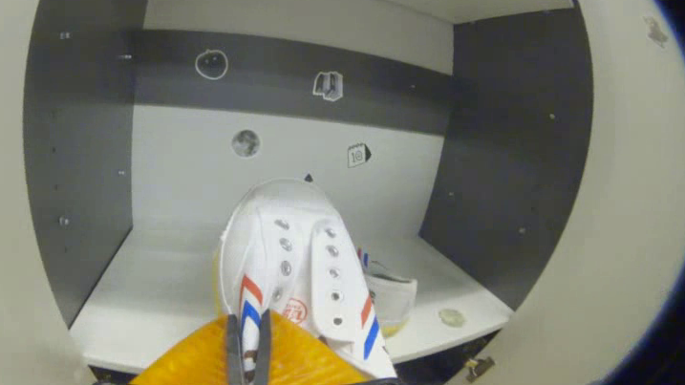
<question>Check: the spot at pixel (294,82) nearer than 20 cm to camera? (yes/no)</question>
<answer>No.</answer>
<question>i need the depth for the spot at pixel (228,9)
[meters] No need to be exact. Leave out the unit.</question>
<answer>0.21</answer>
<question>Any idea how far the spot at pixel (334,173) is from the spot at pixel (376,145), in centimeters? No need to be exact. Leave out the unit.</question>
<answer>5</answer>
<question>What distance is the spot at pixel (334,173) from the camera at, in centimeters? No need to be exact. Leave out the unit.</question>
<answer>30</answer>
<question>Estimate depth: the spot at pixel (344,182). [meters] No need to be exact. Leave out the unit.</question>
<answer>0.31</answer>
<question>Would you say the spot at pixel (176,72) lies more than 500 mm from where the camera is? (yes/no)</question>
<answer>No.</answer>
